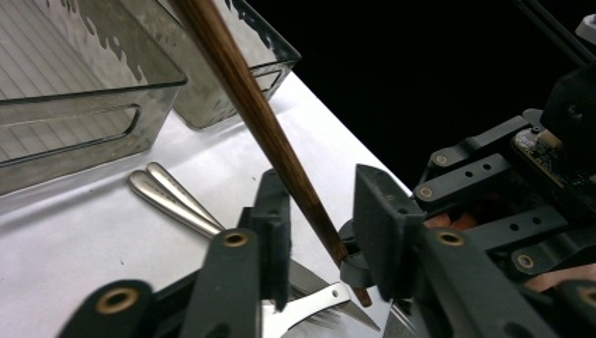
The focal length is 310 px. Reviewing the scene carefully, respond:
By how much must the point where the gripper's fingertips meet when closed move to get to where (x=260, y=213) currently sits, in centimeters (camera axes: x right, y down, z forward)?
(-1.8, 0.3, -4.0)

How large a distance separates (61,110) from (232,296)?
15.6cm

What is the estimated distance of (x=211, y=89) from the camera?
0.271 meters

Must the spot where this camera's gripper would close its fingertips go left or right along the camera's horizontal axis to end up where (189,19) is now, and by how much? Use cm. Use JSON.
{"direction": "left", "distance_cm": 2.7}

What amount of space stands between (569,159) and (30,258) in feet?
0.899

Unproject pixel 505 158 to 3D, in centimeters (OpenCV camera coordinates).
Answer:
(10.0, -0.5, 14.6)

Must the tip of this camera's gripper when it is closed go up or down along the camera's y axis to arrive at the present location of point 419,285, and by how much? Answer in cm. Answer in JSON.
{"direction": "down", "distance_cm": 2.0}

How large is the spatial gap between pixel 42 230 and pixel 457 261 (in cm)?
21.5

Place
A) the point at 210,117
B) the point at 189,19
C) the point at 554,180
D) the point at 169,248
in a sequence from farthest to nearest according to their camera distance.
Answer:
the point at 210,117 → the point at 169,248 → the point at 554,180 → the point at 189,19

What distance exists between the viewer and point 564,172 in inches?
5.14

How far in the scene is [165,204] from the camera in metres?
0.225

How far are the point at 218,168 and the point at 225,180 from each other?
1.5cm

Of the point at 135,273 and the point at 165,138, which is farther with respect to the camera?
the point at 165,138

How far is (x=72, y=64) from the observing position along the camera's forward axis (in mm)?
257

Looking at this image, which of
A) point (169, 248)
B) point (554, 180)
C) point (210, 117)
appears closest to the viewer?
point (554, 180)

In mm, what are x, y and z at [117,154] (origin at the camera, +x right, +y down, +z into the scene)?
(-132, -11, 222)

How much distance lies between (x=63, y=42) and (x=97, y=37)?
46 mm

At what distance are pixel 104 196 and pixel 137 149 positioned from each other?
0.147ft

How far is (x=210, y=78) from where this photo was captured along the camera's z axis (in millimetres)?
265

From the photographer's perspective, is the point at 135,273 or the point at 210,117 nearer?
the point at 135,273

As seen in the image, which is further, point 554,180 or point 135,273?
point 135,273

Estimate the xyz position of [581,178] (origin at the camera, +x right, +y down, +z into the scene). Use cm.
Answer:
(12.0, 0.4, 12.9)

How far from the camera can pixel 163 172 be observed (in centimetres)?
24.6

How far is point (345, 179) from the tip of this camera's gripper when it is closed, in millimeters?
305

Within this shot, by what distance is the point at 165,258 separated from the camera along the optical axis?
20.9 centimetres

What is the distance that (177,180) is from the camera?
0.253 metres

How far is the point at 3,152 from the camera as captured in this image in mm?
183
